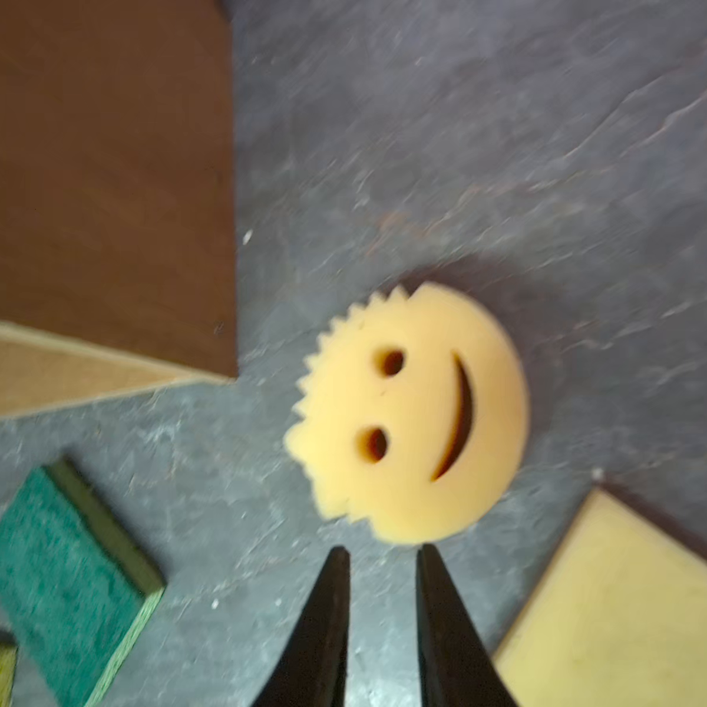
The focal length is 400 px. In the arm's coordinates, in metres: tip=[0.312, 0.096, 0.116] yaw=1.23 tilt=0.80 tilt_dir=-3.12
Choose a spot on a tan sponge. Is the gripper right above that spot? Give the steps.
Tan sponge: pixel (644, 605)
Where the gripper would land: (428, 529)
Gap right in the picture ≈ 0.073 m
Gap up in the picture ≈ -0.024 m
Picture right, in the arm's axes = (cos(yaw), sin(yaw)) = (cos(1.23), sin(1.23)) = (0.334, 0.942)
Picture up, in the arm's axes = (-sin(yaw), cos(yaw)) = (-0.942, 0.334)
Move = gap right × picture right + gap up × picture up = 0.073 × (0.334, 0.942) + (-0.024) × (-0.942, 0.334) = (0.047, 0.061) m
Goal = tip + move = (0.312, 0.096) + (0.047, 0.061) = (0.359, 0.157) m
Distance to move = √(0.047² + 0.061²) = 0.077 m
Lined up (within 0.02 m)? 0.077 ≥ 0.02, so no
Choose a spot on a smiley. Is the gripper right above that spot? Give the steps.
Smiley: pixel (412, 416)
Where the gripper would land: (428, 529)
Gap right in the picture ≈ -0.005 m
Gap up in the picture ≈ 0.040 m
Picture right, in the arm's axes = (cos(yaw), sin(yaw)) = (cos(1.23), sin(1.23)) = (0.334, 0.942)
Picture up, in the arm's axes = (-sin(yaw), cos(yaw)) = (-0.942, 0.334)
Move = gap right × picture right + gap up × picture up = -0.005 × (0.334, 0.942) + 0.040 × (-0.942, 0.334) = (-0.039, 0.009) m
Goal = tip + move = (0.312, 0.096) + (-0.039, 0.009) = (0.273, 0.105) m
Distance to move = √((-0.039)² + 0.009²) = 0.040 m
Lined up (within 0.02 m)? 0.040 ≥ 0.02, so no
